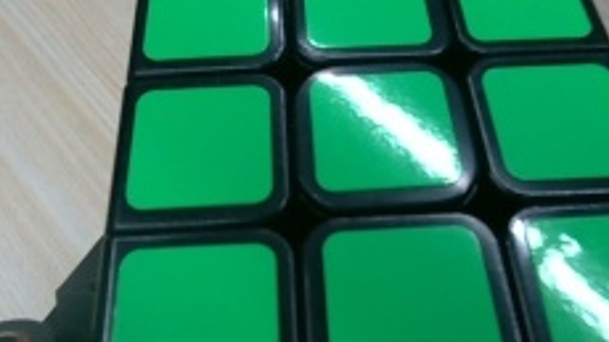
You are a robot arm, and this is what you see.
In reality, the cube seen at (382, 141) is 22 mm wide.
The cube seen at (382, 141) has a depth from the camera of 73 mm.
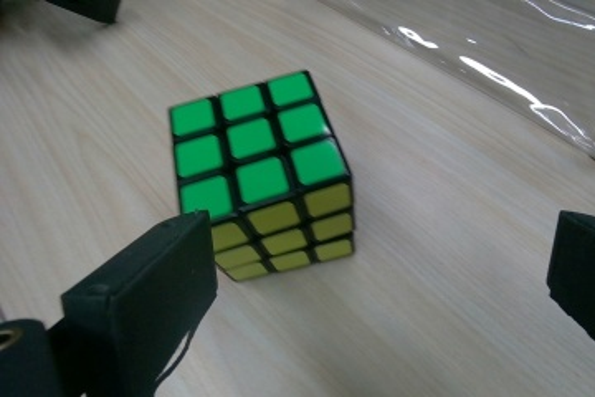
The cube seen at (263, 174) has a depth from the camera of 117 mm.
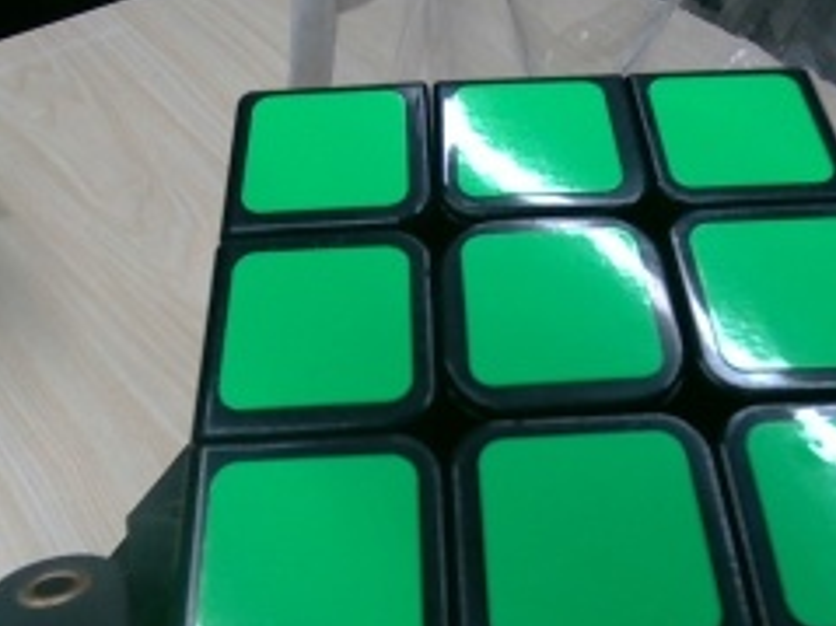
The cube seen at (557, 313) has a depth from the camera of 73 mm.
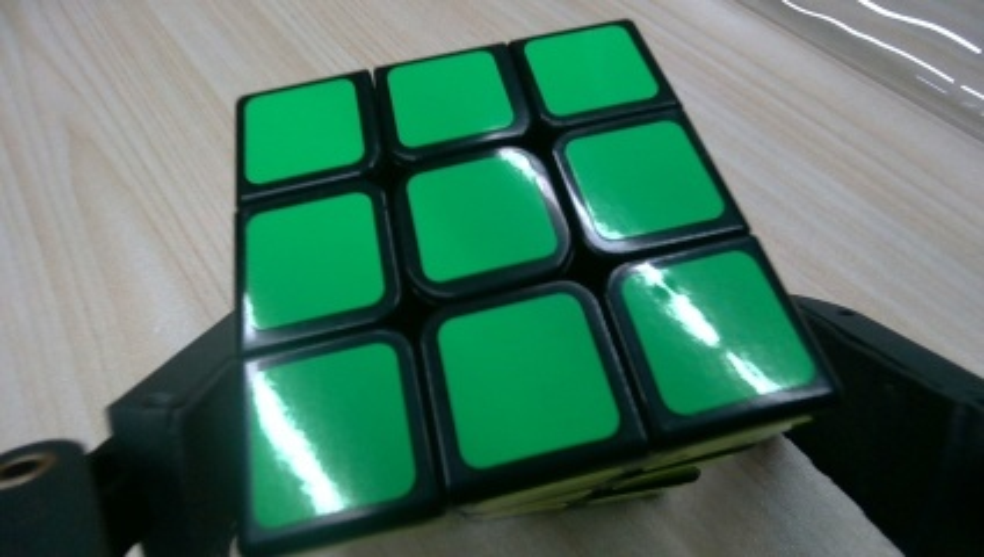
The cube seen at (479, 249) has a depth from the camera of 52 mm.
